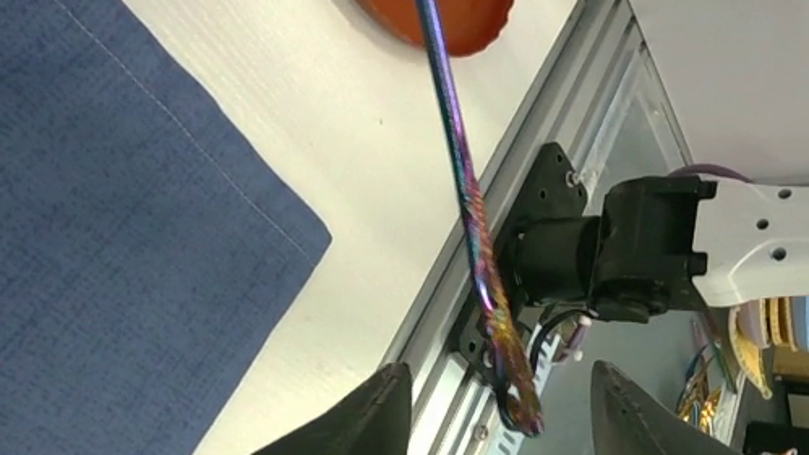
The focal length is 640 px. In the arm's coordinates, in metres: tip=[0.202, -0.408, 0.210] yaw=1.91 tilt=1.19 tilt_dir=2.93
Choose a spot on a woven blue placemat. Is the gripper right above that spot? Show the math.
Woven blue placemat: at (141, 251)
Spot straight below the gripper: (149, 357)
Gap right in the picture ~ -0.006 m
Gap up in the picture ~ 0.044 m
Picture right, in the arm's axes = (cos(yaw), sin(yaw)) = (cos(1.91), sin(1.91)) = (-0.333, 0.943)
Picture up, in the arm's axes = (-sin(yaw), cos(yaw)) = (-0.943, -0.333)
Move = gap right * picture right + gap up * picture up = -0.006 * (-0.333, 0.943) + 0.044 * (-0.943, -0.333) = (-0.039, -0.020) m
Target = tip + move = (0.202, -0.408) + (-0.039, -0.020) = (0.163, -0.428) m
Distance to move = sqrt((-0.039)**2 + (-0.020)**2) = 0.044 m
Lined up (within 0.02 m)? 0.044 >= 0.02, so no
